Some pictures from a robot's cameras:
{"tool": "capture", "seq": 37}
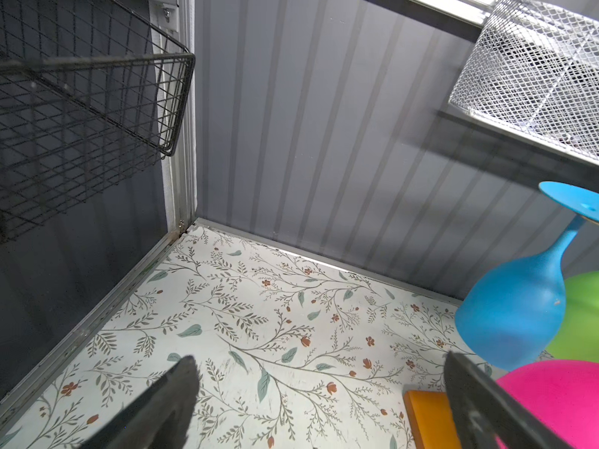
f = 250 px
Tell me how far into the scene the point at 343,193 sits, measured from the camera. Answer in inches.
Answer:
Roughly 20 inches from the viewpoint.
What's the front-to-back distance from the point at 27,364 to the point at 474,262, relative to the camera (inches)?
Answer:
7 inches farther.
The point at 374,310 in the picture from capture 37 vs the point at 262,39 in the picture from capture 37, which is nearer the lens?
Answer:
The point at 262,39 in the picture from capture 37 is closest.
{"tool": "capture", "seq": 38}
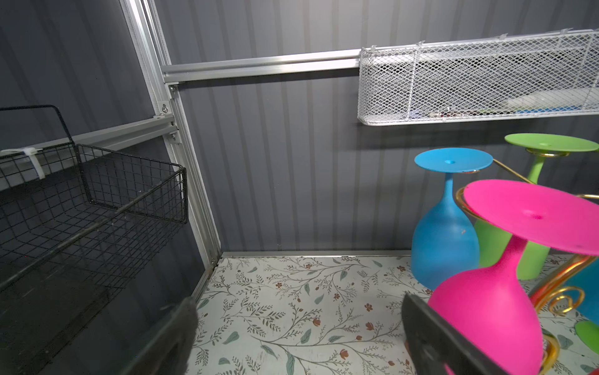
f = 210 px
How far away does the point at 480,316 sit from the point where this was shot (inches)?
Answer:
About 6 inches from the camera.
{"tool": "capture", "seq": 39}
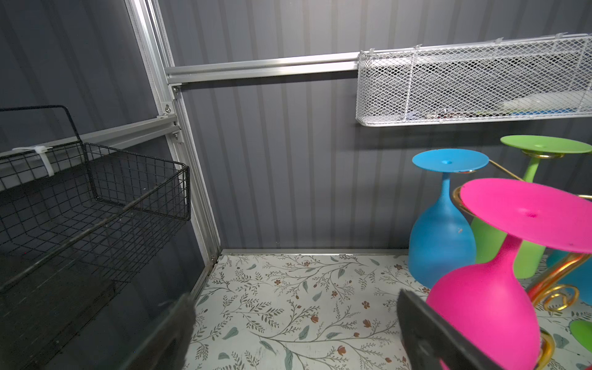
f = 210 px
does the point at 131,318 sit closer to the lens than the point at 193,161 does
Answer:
yes
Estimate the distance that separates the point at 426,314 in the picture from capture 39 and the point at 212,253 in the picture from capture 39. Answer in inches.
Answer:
Looks like 27 inches.
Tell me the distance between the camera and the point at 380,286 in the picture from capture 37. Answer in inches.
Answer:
Around 21 inches.
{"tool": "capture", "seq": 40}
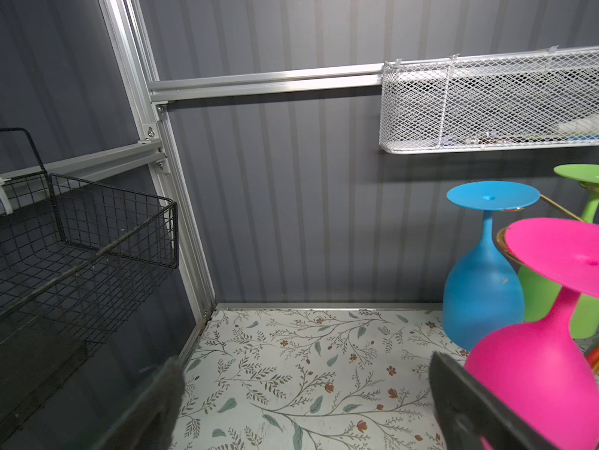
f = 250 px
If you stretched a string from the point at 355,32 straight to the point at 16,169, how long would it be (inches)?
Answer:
Looks like 19 inches.
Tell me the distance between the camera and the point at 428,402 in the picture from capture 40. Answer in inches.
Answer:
16 inches.
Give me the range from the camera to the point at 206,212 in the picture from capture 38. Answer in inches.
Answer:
Estimated at 24 inches.
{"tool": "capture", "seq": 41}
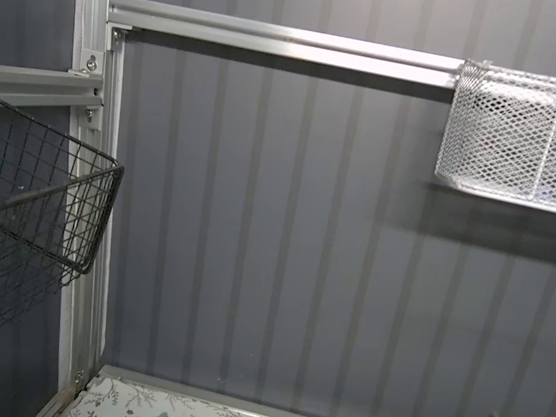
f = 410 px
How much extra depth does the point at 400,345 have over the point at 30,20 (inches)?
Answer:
It's 6 inches deeper.
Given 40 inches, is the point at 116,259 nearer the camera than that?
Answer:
yes
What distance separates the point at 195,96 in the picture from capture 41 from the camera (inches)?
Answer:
The depth is 21 inches.
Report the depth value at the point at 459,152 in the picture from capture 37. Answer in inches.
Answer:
Roughly 16 inches.
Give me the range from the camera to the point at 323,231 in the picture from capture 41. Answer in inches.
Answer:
Estimated at 22 inches.
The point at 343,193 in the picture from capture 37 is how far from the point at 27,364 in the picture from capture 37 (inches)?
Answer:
roughly 20 inches
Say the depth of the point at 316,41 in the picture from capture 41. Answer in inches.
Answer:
Estimated at 19 inches.
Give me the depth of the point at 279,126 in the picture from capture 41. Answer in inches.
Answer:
Estimated at 21 inches.
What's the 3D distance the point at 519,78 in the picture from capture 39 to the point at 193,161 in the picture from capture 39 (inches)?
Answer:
Best guess: 27 inches.
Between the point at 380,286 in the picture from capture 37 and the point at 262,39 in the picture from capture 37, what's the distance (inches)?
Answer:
They're about 19 inches apart.
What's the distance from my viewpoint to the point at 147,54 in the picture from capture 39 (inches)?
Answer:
17 inches or so.
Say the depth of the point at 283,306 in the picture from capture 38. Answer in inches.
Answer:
Roughly 19 inches.
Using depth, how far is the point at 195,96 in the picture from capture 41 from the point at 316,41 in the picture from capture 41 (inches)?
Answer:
Around 7 inches, point to point.
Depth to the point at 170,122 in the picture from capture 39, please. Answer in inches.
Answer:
19 inches from the camera.
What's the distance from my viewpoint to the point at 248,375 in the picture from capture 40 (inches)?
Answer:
Looks like 19 inches.
